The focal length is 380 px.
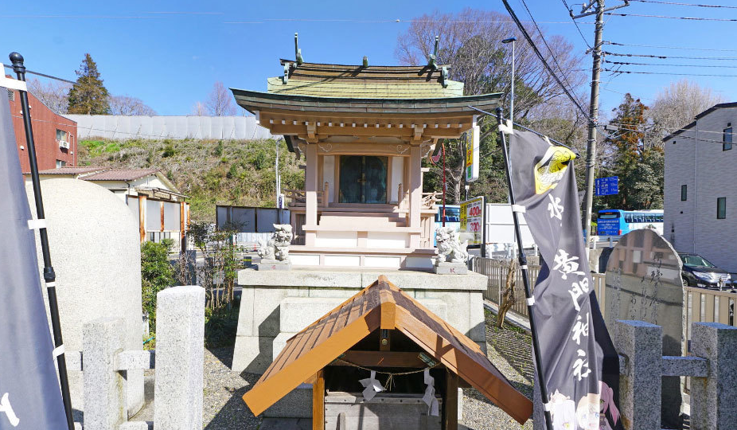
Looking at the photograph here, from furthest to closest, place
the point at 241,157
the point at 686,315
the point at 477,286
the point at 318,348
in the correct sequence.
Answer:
the point at 241,157 → the point at 477,286 → the point at 686,315 → the point at 318,348

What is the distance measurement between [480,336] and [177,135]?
43.1 metres

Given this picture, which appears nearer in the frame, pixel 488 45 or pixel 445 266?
pixel 445 266

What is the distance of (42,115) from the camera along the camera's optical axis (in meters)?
21.6

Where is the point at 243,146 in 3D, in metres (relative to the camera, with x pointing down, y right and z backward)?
(-7.43, -13.63, -40.08)

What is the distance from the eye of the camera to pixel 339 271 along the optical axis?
7.83m

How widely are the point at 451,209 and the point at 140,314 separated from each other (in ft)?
95.6

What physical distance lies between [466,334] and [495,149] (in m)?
23.6

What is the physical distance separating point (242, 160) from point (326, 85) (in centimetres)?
3015

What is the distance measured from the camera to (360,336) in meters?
3.02

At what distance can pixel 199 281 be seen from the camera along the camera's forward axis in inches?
374

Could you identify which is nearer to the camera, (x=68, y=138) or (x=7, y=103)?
(x=7, y=103)

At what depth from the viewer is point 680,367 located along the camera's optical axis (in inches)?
110

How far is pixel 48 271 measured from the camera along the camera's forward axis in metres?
2.13

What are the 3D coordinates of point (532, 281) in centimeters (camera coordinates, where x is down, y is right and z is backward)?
(166, 403, -962)

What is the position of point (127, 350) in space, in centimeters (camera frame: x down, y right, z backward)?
(103, -183, -267)

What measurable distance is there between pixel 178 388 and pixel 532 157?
2934 millimetres

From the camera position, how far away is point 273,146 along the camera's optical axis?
38978mm

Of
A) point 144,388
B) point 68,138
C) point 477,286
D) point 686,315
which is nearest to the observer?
point 144,388

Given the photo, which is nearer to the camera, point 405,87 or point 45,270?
point 45,270

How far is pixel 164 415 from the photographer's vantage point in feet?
8.25

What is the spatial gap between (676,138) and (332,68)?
24.9m

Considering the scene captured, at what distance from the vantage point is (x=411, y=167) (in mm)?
9116
